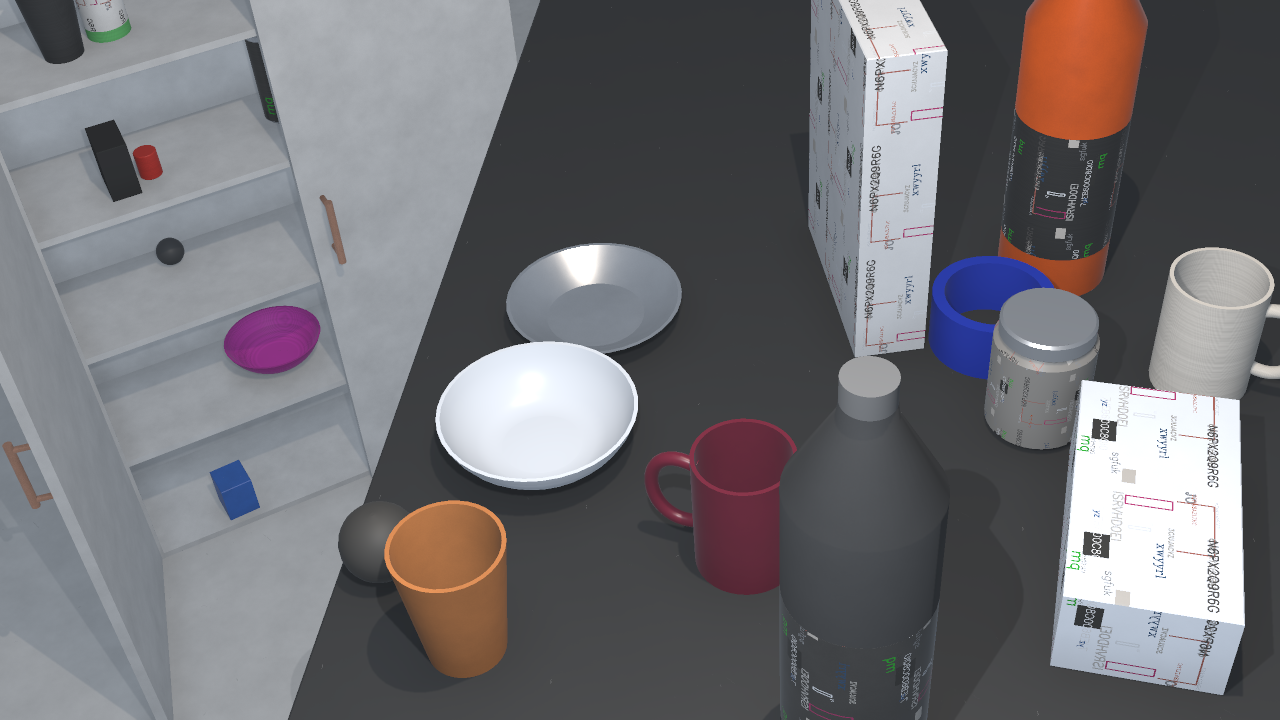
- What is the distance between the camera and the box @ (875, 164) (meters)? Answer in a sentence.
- That's 1.095 meters.
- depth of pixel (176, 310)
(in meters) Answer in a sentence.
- I'd say 2.144 meters.
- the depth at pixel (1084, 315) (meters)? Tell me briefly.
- 1.083 meters.
